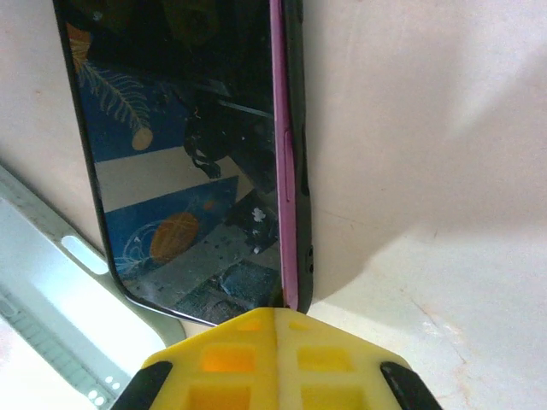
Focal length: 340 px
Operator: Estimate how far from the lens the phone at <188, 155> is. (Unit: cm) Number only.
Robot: 9.2
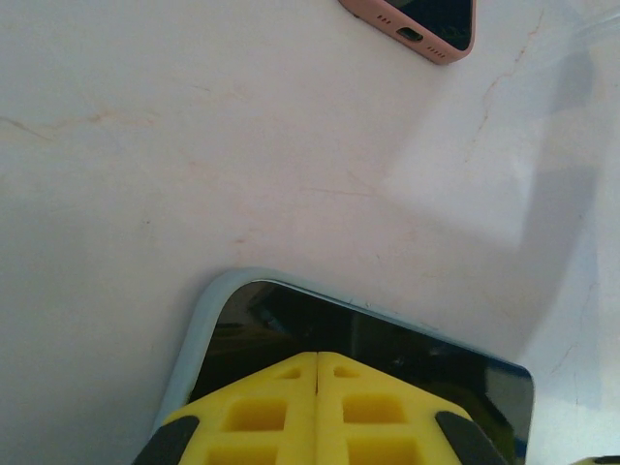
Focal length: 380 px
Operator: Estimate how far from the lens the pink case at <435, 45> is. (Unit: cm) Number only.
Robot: 14.5
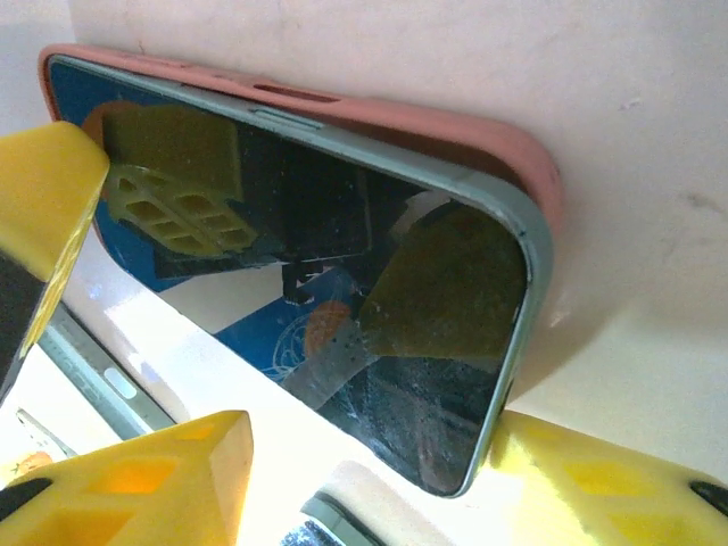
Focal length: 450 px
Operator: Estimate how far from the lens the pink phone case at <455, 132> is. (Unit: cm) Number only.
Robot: 7.2
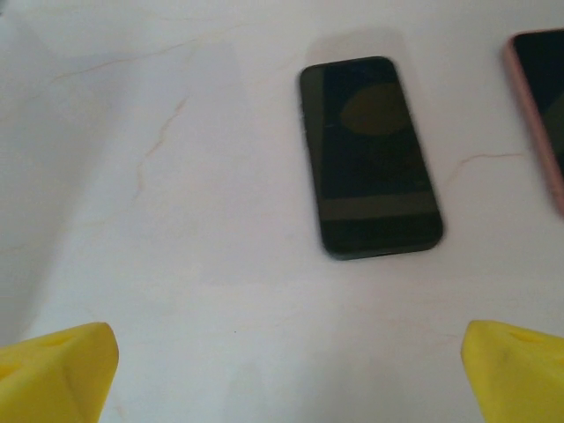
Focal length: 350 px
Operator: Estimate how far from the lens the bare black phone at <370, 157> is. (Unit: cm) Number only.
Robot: 22.6
